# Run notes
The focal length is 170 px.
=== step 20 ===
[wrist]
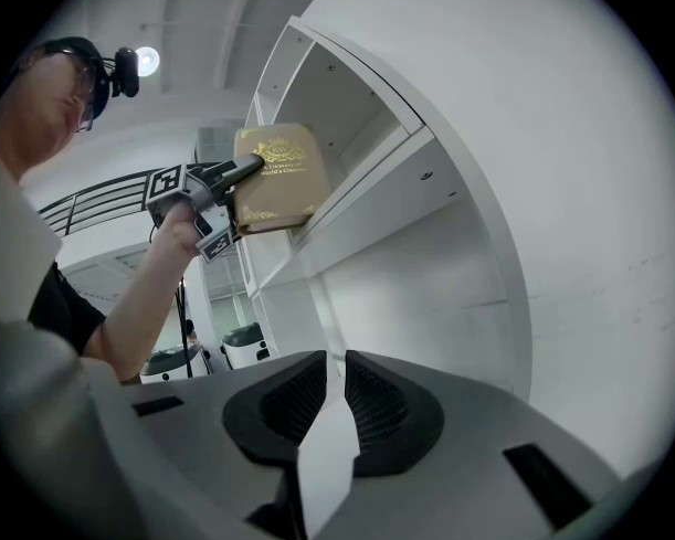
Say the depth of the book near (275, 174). 0.247 m
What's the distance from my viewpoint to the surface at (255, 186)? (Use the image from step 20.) 0.235 m
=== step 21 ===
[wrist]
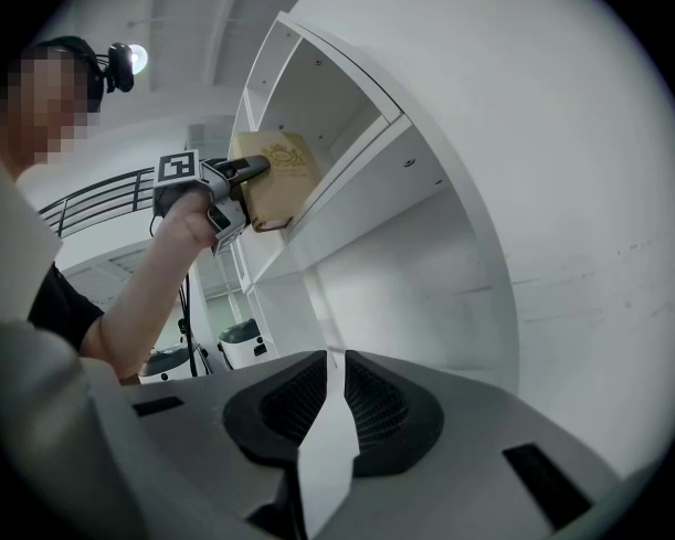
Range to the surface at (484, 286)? 0.288 m
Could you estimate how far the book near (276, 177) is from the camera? 0.275 m
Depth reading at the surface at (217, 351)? 1.413 m
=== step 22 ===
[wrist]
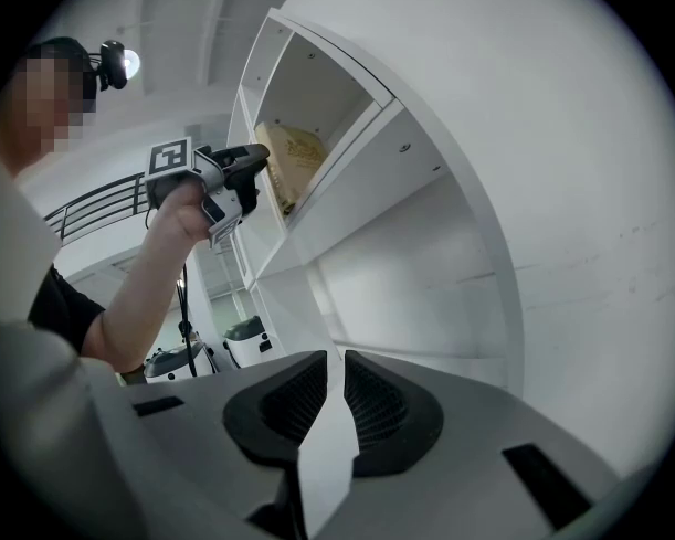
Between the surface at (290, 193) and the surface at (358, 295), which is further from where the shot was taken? the surface at (358, 295)
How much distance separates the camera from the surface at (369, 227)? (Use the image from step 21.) 0.438 m
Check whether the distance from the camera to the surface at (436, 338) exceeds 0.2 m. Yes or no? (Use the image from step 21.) yes
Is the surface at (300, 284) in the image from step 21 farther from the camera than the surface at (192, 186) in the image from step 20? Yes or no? yes
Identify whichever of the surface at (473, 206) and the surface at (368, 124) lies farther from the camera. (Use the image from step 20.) the surface at (368, 124)
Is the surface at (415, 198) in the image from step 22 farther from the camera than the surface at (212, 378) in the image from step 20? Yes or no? yes
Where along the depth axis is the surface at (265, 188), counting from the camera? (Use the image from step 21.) 0.261 m
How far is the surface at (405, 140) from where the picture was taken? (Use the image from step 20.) 0.117 m
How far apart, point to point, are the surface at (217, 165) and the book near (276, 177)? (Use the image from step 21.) 0.108 m
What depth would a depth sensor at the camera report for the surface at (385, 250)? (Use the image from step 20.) 0.479 m
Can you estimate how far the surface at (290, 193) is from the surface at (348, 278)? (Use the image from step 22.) 0.443 m
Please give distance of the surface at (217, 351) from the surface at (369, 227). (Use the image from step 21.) 1.907 m
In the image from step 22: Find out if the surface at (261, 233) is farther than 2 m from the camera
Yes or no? no
